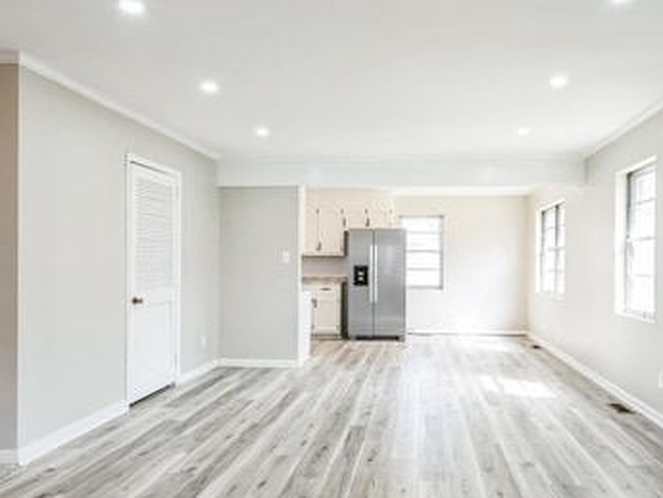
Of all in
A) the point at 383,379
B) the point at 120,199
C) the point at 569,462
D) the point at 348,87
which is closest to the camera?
the point at 569,462

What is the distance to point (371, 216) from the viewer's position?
8.54 metres

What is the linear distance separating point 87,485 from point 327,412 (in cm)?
183

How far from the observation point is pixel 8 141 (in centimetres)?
337

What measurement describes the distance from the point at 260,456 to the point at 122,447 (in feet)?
3.18

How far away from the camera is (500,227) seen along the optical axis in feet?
28.6

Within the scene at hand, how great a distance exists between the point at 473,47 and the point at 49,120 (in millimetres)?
2731

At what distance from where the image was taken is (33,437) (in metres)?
3.46

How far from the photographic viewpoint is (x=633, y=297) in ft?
14.5

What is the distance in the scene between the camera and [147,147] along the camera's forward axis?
4.80 m

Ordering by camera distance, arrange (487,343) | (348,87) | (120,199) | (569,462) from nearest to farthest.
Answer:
(569,462) → (348,87) → (120,199) → (487,343)

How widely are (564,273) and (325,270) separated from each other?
401 centimetres

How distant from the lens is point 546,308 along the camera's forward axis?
722 cm

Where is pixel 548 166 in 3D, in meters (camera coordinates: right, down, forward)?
(2.46, -0.93, 5.59)

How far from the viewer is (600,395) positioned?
4.51 metres

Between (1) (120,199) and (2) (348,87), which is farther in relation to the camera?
(1) (120,199)

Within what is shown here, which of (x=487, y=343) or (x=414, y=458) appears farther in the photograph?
(x=487, y=343)

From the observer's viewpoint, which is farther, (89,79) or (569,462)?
(89,79)

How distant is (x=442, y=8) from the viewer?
2.42 metres

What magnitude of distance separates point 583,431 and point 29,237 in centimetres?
390

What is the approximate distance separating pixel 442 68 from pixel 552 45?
0.67 m

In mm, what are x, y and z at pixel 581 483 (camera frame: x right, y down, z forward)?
(1394, 1303, 2714)

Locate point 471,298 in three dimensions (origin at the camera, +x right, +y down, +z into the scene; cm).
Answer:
(248, 87, 877)
